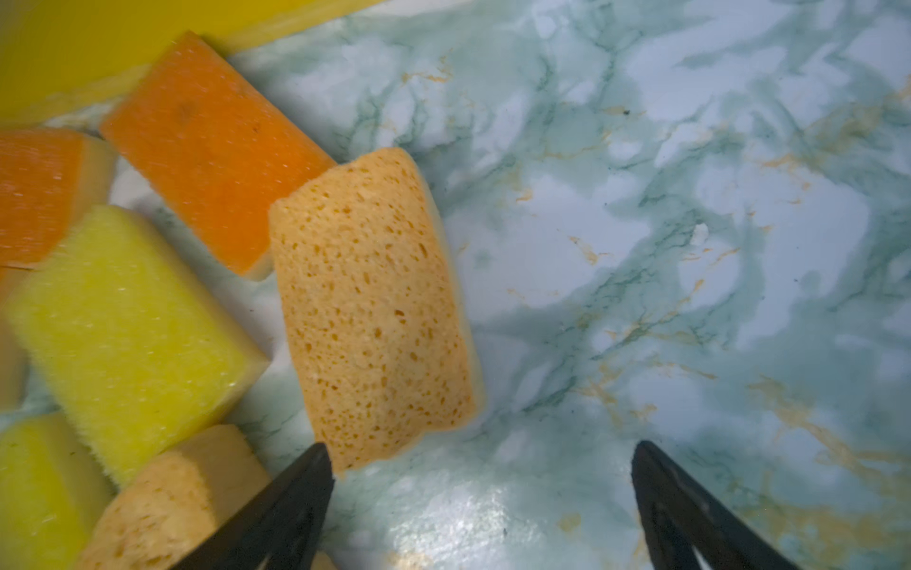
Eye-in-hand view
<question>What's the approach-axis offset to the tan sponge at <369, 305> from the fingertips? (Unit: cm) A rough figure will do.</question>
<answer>4 centimetres.</answer>
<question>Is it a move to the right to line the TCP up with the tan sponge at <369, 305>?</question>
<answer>No.</answer>
